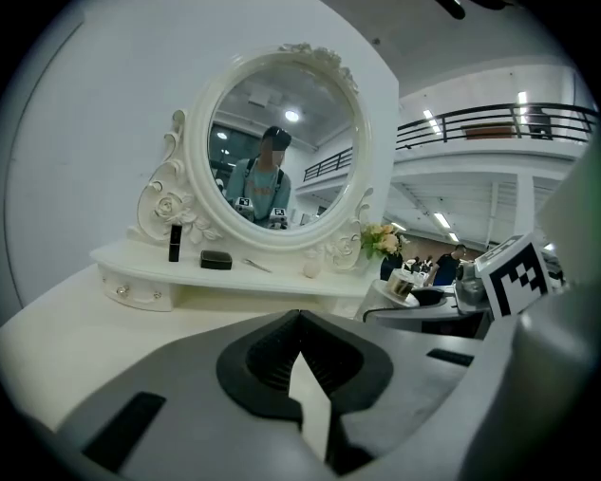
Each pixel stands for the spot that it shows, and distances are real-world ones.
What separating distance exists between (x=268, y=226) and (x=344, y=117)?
18.46 inches

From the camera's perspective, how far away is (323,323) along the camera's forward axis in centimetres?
8.3

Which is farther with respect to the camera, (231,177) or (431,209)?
(431,209)

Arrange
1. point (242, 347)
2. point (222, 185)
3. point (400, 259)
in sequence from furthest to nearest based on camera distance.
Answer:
point (400, 259)
point (222, 185)
point (242, 347)

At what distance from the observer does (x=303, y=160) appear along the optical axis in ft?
1.322

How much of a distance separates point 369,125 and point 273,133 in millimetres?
343

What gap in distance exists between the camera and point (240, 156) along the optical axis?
32.5 centimetres

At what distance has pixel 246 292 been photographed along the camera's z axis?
0.352 m

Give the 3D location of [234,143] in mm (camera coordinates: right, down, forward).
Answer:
(-168, -250, 310)

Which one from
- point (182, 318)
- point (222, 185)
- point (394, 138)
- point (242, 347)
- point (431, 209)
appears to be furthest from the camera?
point (431, 209)

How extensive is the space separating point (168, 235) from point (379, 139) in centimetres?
76.9

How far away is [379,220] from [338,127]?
1.288ft

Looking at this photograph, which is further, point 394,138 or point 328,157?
point 394,138

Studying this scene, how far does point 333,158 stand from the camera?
43.6cm

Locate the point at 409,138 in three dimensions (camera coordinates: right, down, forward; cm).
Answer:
(237.8, -223.6, 228.7)

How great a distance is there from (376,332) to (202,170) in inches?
15.06

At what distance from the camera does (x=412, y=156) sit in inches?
80.76

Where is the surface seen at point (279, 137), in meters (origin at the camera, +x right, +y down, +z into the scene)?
(-0.060, -0.299, 0.359)

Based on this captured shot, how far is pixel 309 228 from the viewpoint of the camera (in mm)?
410

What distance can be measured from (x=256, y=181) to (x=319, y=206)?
201 millimetres

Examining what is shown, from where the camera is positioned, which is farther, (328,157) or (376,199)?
(376,199)

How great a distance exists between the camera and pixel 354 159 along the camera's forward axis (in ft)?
1.479

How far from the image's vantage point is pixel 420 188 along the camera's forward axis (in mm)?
2629
